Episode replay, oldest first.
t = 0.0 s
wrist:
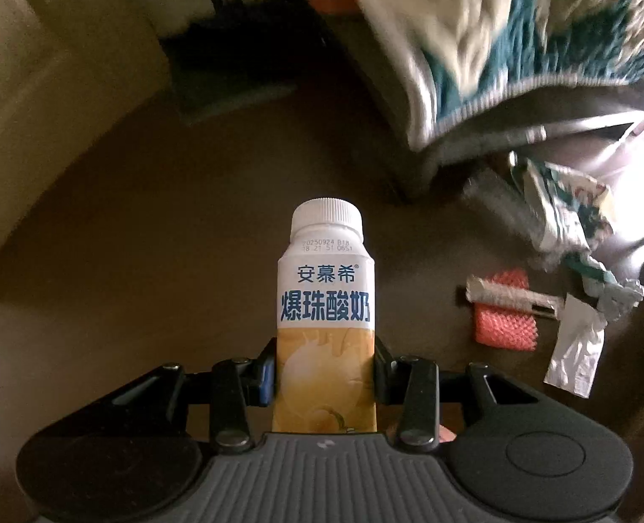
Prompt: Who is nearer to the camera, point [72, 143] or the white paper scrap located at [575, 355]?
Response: the white paper scrap located at [575, 355]

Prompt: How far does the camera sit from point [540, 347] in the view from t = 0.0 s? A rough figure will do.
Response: 31 centimeters

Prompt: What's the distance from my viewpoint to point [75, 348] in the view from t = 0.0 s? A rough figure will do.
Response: 36 centimeters

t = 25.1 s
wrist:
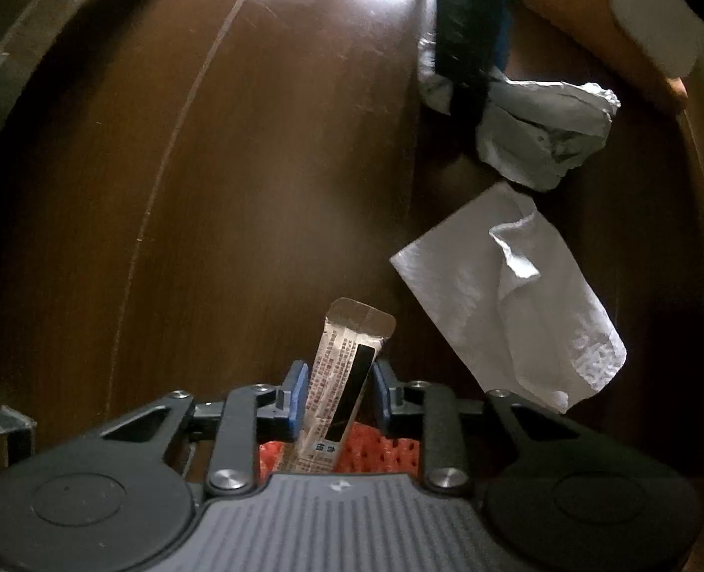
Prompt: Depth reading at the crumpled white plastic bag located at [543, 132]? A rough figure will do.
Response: 16 centimeters

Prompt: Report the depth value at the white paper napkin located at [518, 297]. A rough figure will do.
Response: 17 centimeters

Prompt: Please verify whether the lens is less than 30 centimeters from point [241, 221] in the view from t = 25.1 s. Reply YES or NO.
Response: YES

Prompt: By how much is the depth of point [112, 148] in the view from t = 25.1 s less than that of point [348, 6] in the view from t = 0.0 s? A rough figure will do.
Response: 13 centimeters

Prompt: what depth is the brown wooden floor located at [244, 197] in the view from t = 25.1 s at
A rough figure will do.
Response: 19 centimeters

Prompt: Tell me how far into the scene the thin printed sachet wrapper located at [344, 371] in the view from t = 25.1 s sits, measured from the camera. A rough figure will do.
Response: 14 centimeters

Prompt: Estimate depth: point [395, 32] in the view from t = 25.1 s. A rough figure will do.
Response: 22 centimeters

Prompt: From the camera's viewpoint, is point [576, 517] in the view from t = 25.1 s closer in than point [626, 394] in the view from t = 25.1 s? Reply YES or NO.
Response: YES

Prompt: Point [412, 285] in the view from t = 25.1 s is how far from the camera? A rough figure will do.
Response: 18 centimeters

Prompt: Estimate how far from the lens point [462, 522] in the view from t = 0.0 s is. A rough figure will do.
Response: 3 centimeters

